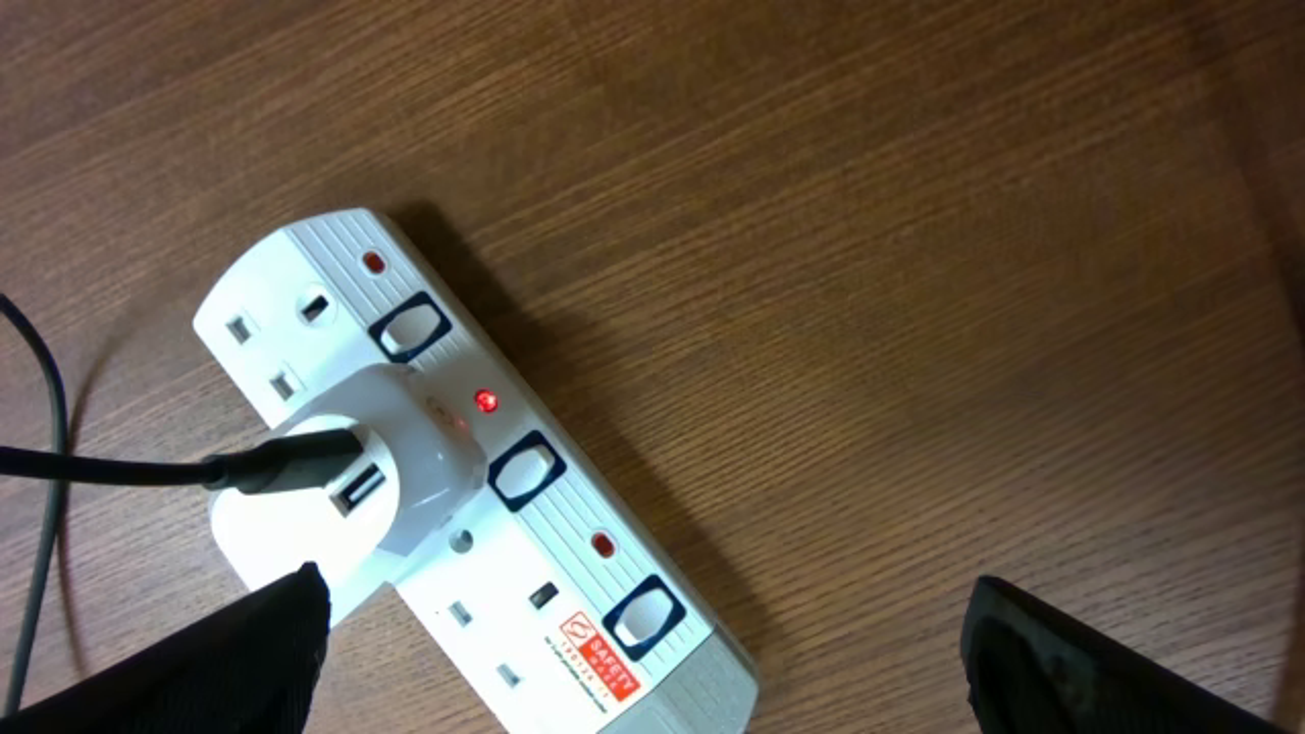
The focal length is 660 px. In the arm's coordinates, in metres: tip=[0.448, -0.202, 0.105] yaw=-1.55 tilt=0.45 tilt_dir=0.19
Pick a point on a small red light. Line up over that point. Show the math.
Small red light: at (604, 547)
Where the gripper would land: (677, 479)
Offset right in the image ≈ -0.019 m
Offset up in the image ≈ -0.017 m
Image right, in the arm's axes = (cos(yaw), sin(yaw)) = (cos(-1.55), sin(-1.55)) = (0.021, -1.000)
Image up, in the arm's axes = (-sin(yaw), cos(yaw)) = (1.000, 0.021)
Move = offset right × image right + offset up × image up = -0.019 × (0.021, -1.000) + (-0.017) × (1.000, 0.021) = (-0.017, 0.019) m
Target = tip + move = (0.448, -0.202) + (-0.017, 0.019) = (0.431, -0.183) m
Length of the move = √((-0.017)² + 0.019²) = 0.025 m
Lined up already (within 0.02 m)? 0.025 ≥ 0.02, so no
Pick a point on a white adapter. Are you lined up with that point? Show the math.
White adapter: at (474, 516)
Where the gripper would land: (677, 479)
Offset right in the image ≈ -0.057 m
Offset up in the image ≈ -0.008 m
Image right, in the arm's axes = (cos(yaw), sin(yaw)) = (cos(-1.55), sin(-1.55)) = (0.021, -1.000)
Image up, in the arm's axes = (-sin(yaw), cos(yaw)) = (1.000, 0.021)
Move = offset right × image right + offset up × image up = -0.057 × (0.021, -1.000) + (-0.008) × (1.000, 0.021) = (-0.009, 0.057) m
Target = tip + move = (0.448, -0.202) + (-0.009, 0.057) = (0.439, -0.145) m
Length of the move = √((-0.009)² + 0.057²) = 0.058 m
Lined up (within 0.02 m)? 0.058 ≥ 0.02, so no
